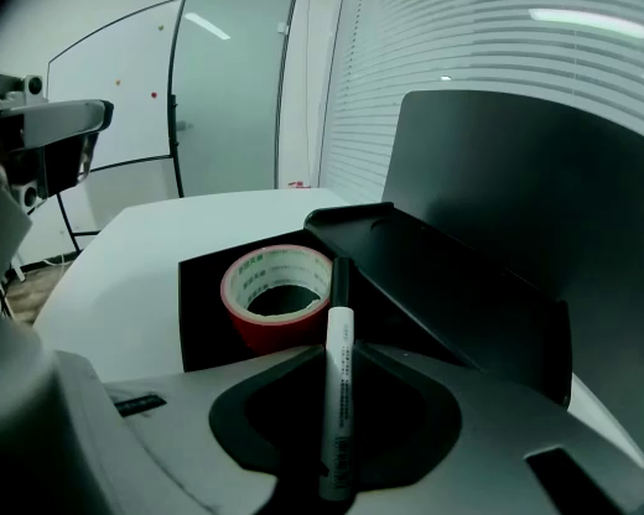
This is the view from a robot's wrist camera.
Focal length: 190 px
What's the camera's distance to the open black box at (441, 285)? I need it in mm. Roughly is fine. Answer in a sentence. The camera is 123 mm from the open black box at (441, 285).
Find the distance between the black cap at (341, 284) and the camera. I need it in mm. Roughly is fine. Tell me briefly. Looks like 126 mm.
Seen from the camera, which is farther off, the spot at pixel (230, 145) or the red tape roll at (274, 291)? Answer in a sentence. That's the spot at pixel (230, 145).
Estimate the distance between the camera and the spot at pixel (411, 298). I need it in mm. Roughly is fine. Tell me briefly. Close to 113 mm.
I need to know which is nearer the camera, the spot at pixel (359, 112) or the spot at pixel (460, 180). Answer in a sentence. I'd say the spot at pixel (460, 180).
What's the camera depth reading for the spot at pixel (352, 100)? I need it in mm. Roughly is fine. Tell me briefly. Roughly 402 mm.
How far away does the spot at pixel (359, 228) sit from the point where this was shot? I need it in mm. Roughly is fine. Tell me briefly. About 192 mm.
